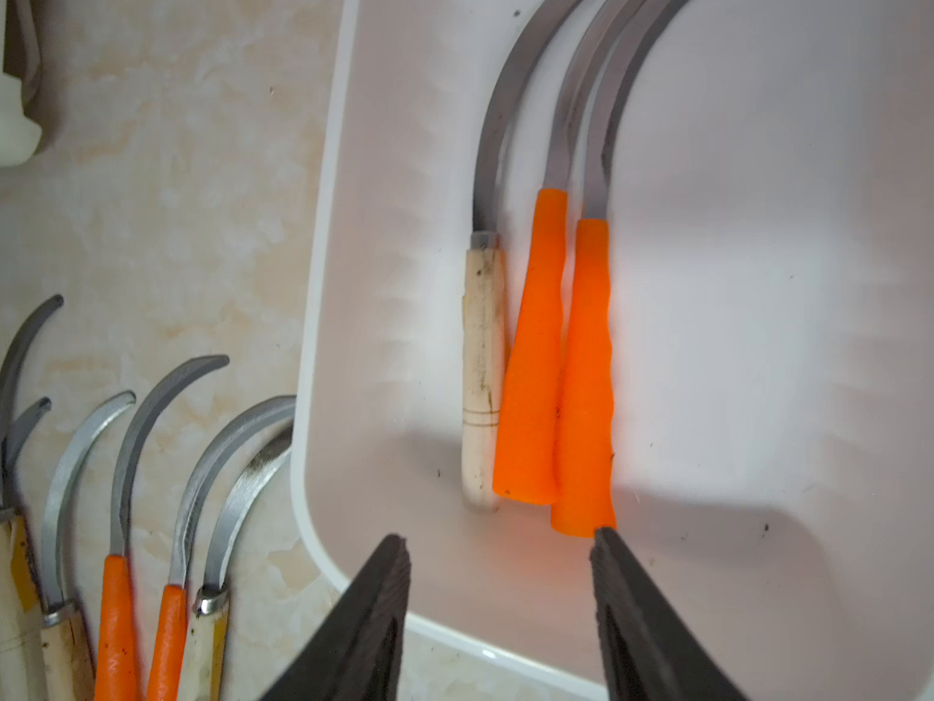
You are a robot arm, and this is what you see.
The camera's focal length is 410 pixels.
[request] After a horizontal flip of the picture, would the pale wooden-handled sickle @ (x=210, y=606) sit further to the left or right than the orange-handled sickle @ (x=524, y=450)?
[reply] right
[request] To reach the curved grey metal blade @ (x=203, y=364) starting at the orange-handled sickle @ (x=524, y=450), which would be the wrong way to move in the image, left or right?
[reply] right
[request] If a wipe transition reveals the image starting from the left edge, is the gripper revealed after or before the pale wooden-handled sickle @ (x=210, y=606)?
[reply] after
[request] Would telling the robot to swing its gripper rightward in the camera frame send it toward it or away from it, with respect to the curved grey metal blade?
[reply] away from it
